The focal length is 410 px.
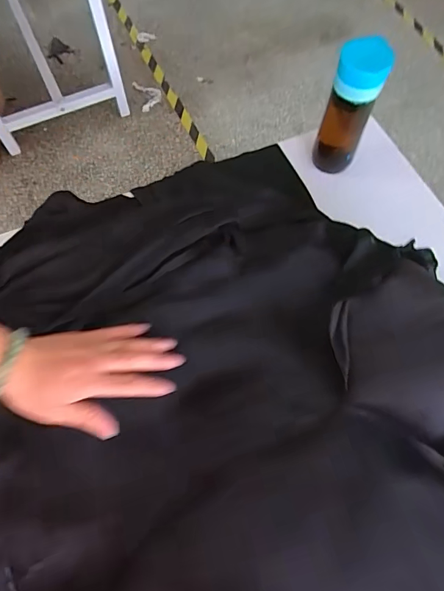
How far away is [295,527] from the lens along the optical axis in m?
0.383

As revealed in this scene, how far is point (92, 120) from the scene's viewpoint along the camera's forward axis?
1.722m

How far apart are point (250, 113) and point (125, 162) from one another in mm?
544

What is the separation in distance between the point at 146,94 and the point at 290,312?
65.53 inches

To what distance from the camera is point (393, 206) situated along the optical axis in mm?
678

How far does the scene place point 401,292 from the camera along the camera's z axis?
46.7cm

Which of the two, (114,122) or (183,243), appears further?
(114,122)

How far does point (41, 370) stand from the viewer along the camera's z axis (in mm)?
416

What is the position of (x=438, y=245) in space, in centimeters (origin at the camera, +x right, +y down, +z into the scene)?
(36.4, -8.4, 68.4)

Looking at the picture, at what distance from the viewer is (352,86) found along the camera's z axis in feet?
1.727

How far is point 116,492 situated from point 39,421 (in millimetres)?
113

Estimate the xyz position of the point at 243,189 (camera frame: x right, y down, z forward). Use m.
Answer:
(0.034, -0.168, 0.640)

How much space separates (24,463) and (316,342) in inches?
14.32

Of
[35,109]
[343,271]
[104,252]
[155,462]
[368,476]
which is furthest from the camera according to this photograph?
[35,109]

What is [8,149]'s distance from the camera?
169.2cm

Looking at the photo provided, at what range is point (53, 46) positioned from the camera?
190.9 centimetres

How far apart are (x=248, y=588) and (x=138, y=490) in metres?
0.143

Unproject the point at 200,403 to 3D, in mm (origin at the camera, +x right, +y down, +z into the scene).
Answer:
(-24, 121, 457)

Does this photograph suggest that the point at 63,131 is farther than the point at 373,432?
Yes

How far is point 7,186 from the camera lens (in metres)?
1.628

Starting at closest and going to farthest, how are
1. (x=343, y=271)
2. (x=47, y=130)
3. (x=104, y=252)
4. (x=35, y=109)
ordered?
(x=343, y=271) → (x=104, y=252) → (x=35, y=109) → (x=47, y=130)

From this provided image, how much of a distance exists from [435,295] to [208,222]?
0.299 m

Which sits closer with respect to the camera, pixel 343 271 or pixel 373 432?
pixel 373 432
